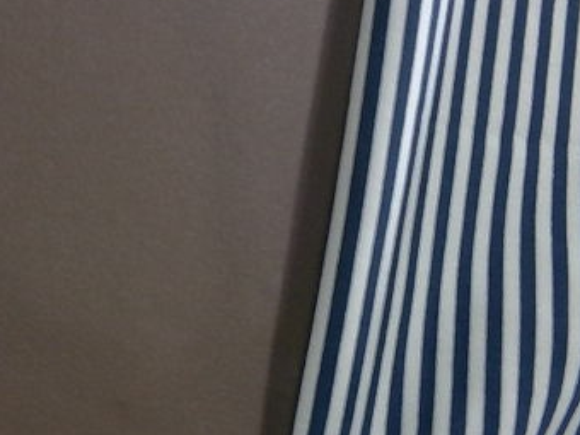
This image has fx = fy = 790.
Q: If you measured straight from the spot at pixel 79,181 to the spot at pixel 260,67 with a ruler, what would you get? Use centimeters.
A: 4.3 cm
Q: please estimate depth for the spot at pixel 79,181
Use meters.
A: 0.148 m
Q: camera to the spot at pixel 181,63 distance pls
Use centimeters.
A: 15.5 cm
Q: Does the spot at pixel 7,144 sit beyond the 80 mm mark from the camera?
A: yes
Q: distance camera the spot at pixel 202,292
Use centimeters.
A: 15.5 cm
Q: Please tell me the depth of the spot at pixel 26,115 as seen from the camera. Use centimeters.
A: 14.6 cm
